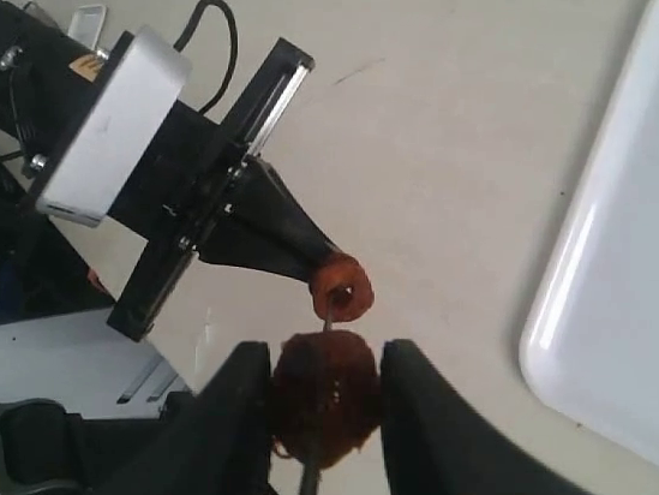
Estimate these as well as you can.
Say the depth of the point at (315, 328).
493 mm or so.
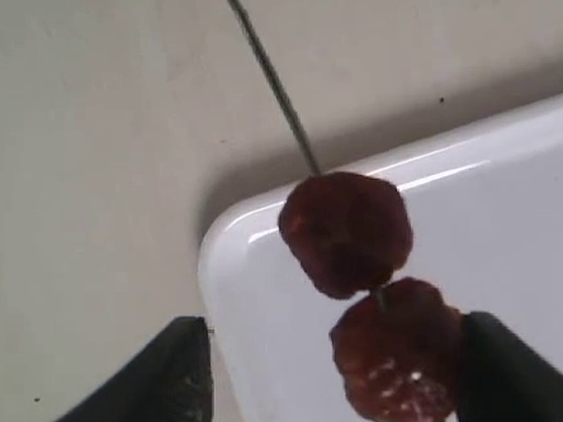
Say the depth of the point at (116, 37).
267 mm or so.
